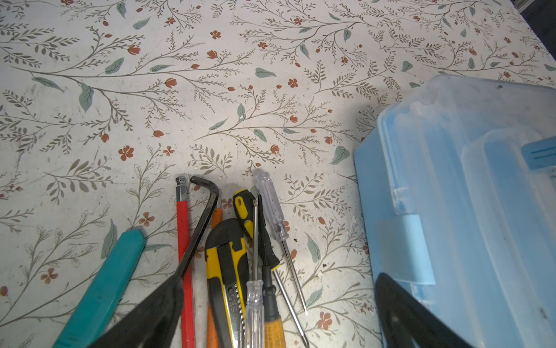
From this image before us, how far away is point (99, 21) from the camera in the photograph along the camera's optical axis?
0.283 meters

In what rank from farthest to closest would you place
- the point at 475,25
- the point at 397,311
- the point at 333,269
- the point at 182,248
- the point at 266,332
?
the point at 475,25
the point at 333,269
the point at 182,248
the point at 266,332
the point at 397,311

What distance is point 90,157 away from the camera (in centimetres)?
22.0

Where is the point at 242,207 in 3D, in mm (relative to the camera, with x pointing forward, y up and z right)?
(203, -32, -37)

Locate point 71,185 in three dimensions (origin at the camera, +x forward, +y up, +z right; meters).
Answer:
(0.208, -0.012, -0.221)

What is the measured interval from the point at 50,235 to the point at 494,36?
0.797 meters

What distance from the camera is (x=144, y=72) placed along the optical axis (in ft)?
0.874

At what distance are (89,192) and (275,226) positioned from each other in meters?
0.202

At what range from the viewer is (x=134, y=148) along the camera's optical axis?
0.230 m

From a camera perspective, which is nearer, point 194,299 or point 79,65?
point 194,299

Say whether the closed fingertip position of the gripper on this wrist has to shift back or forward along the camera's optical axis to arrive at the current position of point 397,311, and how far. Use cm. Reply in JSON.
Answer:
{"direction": "back", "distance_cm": 1.7}

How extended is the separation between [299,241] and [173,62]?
0.286 m

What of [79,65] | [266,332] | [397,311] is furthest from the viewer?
[79,65]

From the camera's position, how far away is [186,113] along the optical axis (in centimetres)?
25.5

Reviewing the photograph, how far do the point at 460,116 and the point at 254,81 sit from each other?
0.239m

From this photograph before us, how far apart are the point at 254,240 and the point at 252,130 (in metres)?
0.135

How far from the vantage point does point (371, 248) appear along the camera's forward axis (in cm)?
21.7

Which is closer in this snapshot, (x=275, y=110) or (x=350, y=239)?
(x=350, y=239)

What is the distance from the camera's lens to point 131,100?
0.250 meters

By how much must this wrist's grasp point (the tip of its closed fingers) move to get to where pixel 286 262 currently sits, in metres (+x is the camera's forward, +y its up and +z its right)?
(0.120, -0.040, 0.010)

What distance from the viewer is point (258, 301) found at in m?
0.175

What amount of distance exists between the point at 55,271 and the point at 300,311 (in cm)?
23.6

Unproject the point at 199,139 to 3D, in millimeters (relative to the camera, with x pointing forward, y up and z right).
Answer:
(246, 41, -100)

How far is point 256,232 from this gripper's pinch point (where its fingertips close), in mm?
101

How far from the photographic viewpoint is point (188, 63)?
0.925ft

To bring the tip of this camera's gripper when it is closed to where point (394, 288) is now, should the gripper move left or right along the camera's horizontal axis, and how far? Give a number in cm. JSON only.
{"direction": "right", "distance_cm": 4.9}

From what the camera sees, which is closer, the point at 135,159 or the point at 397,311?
the point at 397,311
